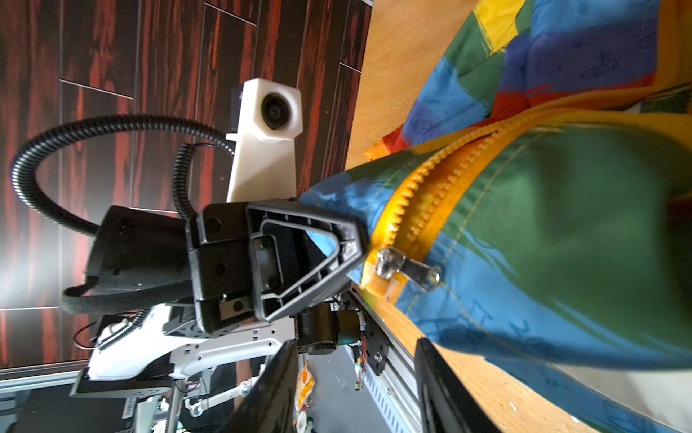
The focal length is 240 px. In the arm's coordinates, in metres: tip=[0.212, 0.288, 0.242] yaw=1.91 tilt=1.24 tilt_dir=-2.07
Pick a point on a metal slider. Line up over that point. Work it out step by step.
Metal slider: pixel (393, 260)
Spot straight below the gripper: (605, 320)
Gap right in the image ≈ 0.011 m (as if seen from straight overhead; perspective puts the point's pixel left of the landing spot)
Gap up in the image ≈ 0.032 m
Image right, in the arm's axes = (cos(yaw), sin(yaw)) = (cos(1.91), sin(1.91)) = (-0.333, 0.943)
Image up, in the arm's axes = (-sin(yaw), cos(yaw)) = (-0.943, -0.333)
Move = gap right * image right + gap up * image up = 0.011 * (-0.333, 0.943) + 0.032 * (-0.943, -0.333) = (-0.034, 0.000) m
Target = tip + move = (0.212, 0.288) + (-0.034, 0.000) = (0.178, 0.288) m
Length of the move = sqrt((-0.034)^2 + 0.000^2) = 0.034 m
Lined up before the move (within 0.02 m)? 0.034 >= 0.02, so no
